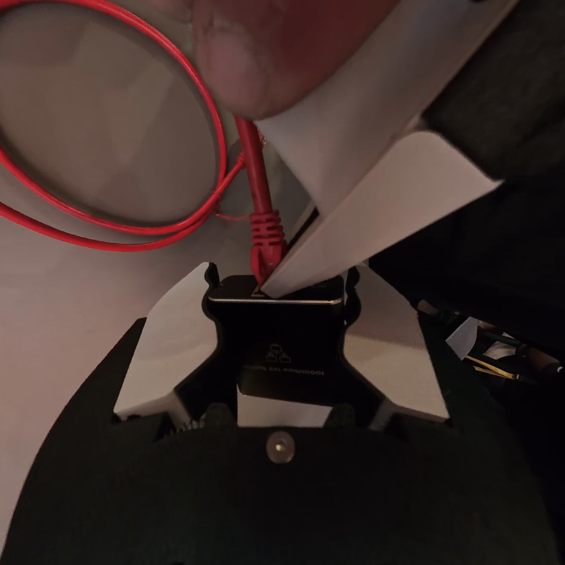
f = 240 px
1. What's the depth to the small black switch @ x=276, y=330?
9 centimeters.
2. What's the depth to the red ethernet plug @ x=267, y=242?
8 centimeters.
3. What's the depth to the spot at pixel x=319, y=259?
6 centimeters.
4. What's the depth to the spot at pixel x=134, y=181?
18 centimeters.
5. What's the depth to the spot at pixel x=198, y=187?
20 centimeters.
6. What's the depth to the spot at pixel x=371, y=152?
4 centimeters.
